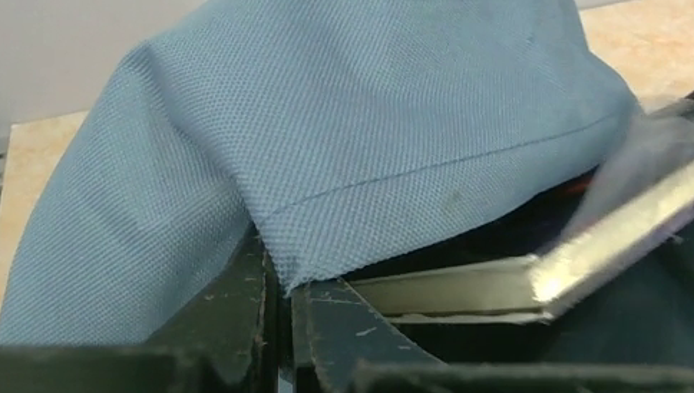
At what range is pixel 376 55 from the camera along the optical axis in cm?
15.3

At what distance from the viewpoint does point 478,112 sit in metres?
0.17

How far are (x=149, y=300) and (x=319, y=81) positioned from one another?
0.06 metres

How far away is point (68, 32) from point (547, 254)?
58.1 cm

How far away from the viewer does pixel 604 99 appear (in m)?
0.20

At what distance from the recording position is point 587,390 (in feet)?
0.11

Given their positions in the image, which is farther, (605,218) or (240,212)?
(605,218)

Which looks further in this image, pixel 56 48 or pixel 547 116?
pixel 56 48

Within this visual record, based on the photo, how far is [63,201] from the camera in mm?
145

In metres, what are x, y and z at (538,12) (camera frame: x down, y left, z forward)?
(-0.058, -0.059, 0.196)

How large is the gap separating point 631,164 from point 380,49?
93 mm

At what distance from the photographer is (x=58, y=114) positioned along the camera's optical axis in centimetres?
67.7

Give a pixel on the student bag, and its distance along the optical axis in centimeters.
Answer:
(356,91), 14.6 centimeters

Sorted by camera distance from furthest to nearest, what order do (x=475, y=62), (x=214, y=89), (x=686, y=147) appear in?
(x=686, y=147) > (x=475, y=62) > (x=214, y=89)

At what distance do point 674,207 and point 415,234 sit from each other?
0.09 m

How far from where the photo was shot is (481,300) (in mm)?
159

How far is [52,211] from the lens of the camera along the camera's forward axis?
5.73 inches

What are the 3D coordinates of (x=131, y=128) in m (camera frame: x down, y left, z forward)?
(-0.017, 0.053, 0.146)
